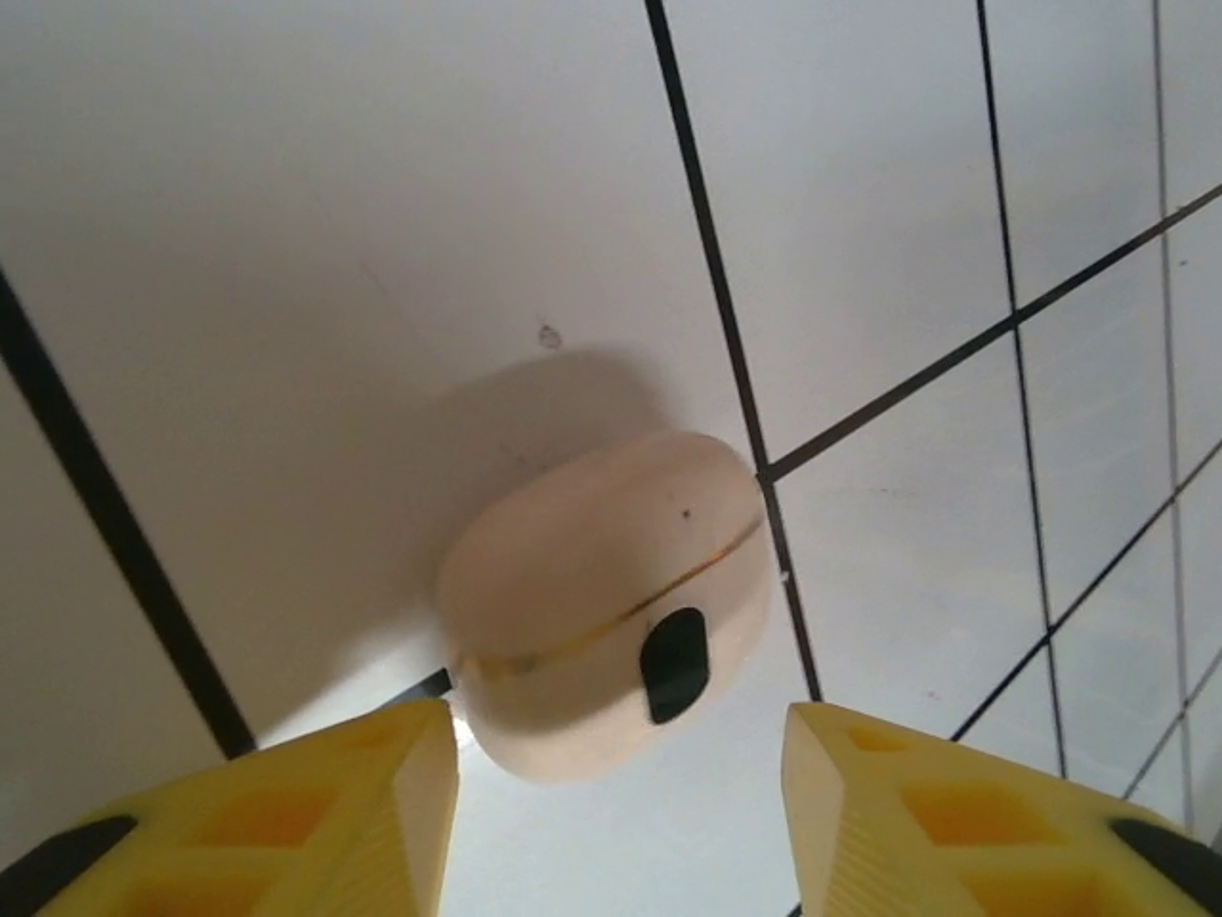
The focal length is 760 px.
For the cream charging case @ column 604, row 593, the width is 5.1 cm.
